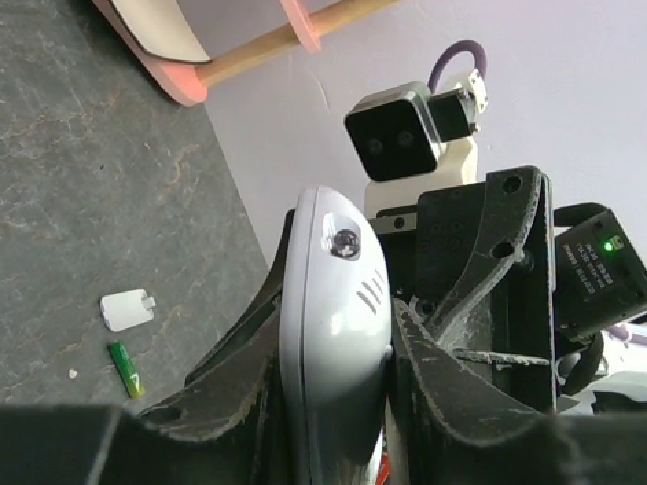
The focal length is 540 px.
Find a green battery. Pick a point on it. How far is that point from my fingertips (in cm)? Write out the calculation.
Where the fingertips would meet: at (342, 315), depth ≈ 14.9 cm
Green battery: at (120, 356), depth ≈ 38.4 cm
Ahead = object depth - fingertip depth = 38.4 - 14.9 = 23.5 cm
Right of the fingertips ≈ -16.3 cm
Down from the fingertips ≈ 6.1 cm
Total distance = √(ahead² + right² + down²) = √(23.5² + (-16.3)² + 6.1²) = 29.2 cm
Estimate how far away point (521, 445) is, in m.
0.039
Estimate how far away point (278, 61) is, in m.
0.795
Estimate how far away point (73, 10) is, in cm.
51.0
